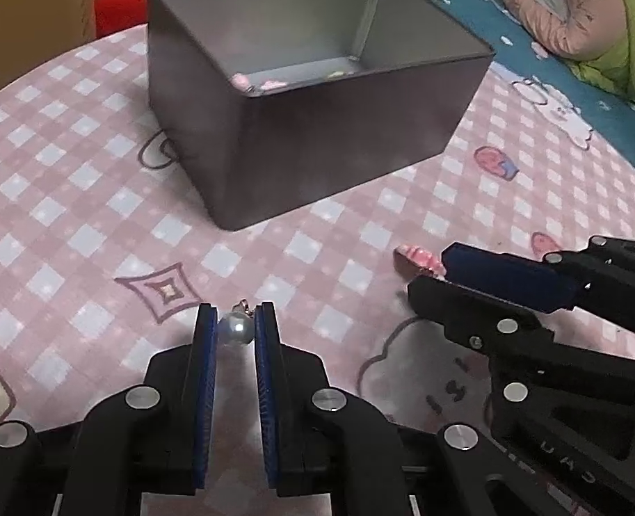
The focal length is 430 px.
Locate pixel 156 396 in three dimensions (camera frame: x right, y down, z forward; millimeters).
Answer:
(-30, 28, 78)

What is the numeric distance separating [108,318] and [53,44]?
0.74 metres

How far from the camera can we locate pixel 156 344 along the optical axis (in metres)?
0.14

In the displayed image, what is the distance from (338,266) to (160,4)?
126mm

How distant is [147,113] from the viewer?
0.636ft

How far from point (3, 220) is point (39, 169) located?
31 millimetres

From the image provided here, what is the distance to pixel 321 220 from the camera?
7.29 inches

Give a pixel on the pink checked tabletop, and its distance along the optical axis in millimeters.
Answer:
(42,229), 146 millimeters

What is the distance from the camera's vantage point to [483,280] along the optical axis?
0.546 feet

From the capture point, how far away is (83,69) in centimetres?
20.1

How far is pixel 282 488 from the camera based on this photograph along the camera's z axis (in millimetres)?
72

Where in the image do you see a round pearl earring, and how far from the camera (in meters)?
(236, 330), 0.130 meters

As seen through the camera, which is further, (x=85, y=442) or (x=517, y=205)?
(x=517, y=205)

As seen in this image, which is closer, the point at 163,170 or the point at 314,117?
the point at 314,117

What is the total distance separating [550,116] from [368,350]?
0.866ft

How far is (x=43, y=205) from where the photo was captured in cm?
15.2

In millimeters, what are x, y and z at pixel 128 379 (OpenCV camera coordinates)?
(-61, 42, 129)

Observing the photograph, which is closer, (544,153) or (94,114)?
(94,114)

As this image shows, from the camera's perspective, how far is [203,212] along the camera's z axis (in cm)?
17.2
